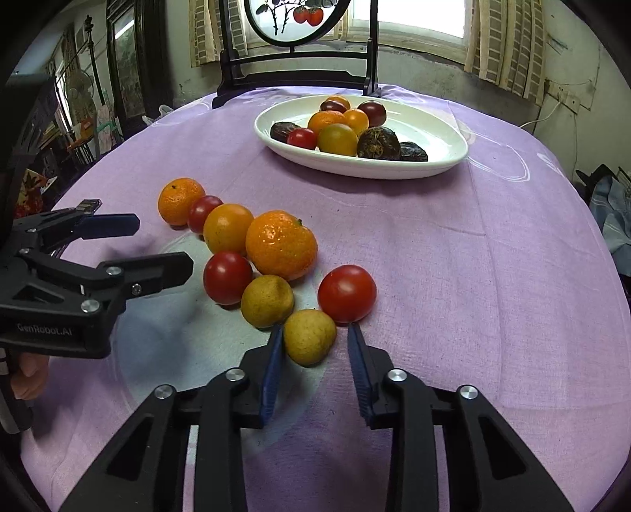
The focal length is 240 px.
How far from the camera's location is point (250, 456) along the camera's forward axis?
87 millimetres

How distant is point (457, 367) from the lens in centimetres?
11.0

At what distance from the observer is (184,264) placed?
113 millimetres

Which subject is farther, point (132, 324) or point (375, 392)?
point (132, 324)

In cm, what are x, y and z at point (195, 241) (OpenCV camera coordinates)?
(-9.5, -2.1, 17.3)

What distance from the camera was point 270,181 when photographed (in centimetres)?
21.3

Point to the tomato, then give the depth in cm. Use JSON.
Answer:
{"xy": [347, 292], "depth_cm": 11.7}

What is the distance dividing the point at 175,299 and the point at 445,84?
114.1 cm

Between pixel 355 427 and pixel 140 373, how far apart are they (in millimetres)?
126

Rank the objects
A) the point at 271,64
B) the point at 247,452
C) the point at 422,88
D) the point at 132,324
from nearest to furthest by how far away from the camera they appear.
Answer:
the point at 247,452 → the point at 132,324 → the point at 422,88 → the point at 271,64

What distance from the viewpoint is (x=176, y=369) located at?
11.2 centimetres

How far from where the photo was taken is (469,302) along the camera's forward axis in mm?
133

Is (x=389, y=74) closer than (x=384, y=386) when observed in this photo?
No

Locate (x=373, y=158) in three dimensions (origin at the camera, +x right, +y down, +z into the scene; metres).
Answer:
(0.047, -0.091, 0.184)

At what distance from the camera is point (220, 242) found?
139mm

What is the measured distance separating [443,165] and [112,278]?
9.17 inches

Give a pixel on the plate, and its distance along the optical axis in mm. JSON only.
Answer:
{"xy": [445, 166], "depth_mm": 176}

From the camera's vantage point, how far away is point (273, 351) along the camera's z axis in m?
0.096

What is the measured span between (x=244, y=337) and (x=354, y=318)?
0.199 ft
